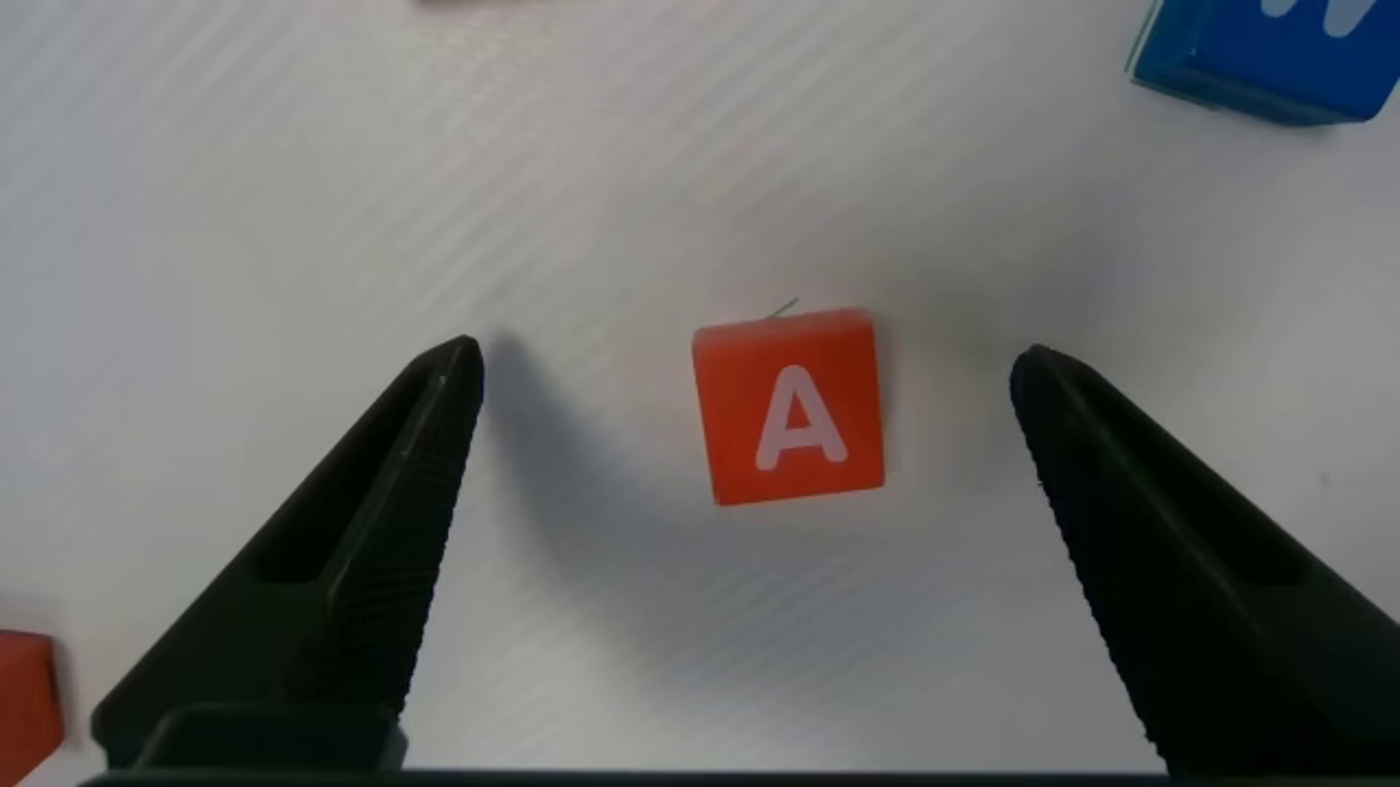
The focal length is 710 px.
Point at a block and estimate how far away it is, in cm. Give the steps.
Position in the image: (792, 412)
Edge pixels: (702, 417), (878, 396)
Size in pixels = √((878 − 702)² + (417 − 396)²) = 177 px
True size ≈ 2.9 cm
Distance from the camera = focal length × true size ÷ size in pixels = 710 × 2.9 ÷ 177 = 11.6 cm
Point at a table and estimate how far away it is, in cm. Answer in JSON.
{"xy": [263, 175], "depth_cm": 12.4}
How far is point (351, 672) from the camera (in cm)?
7.4
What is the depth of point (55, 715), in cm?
15.7
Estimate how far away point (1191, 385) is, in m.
0.130
